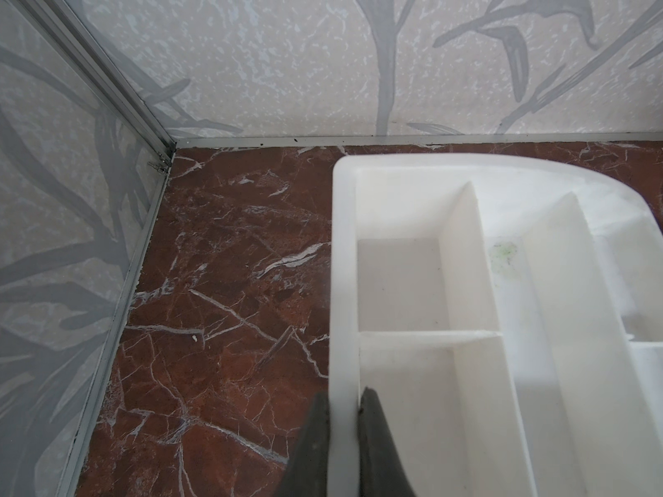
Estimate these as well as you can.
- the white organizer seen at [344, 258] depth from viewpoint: 10.6 centimeters
